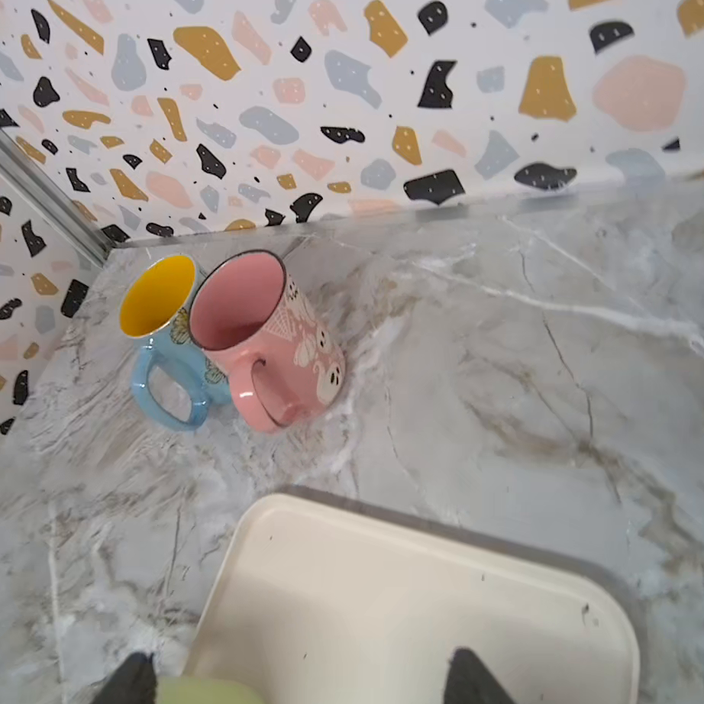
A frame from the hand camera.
Give your best guess for how wide the glazed pink ceramic mug at (x=292, y=390) is.
A: 78 millimeters
B: 138 millimeters
Answer:
A: 78 millimeters
Where along the depth axis is the cream rectangular plastic tray at (x=348, y=600), counting from the camera?
A: 351 millimeters
B: 714 millimeters
C: 501 millimeters
Answer:
A: 351 millimeters
For the glazed pink ceramic mug at (x=292, y=390) and the blue mug at (x=160, y=295), which is farther from the camera?
A: the glazed pink ceramic mug
B: the blue mug
Answer:
B: the blue mug
What does the glazed pink ceramic mug at (x=292, y=390) measure lengthwise?
A: 265 millimeters
B: 69 millimeters
C: 135 millimeters
Answer:
C: 135 millimeters
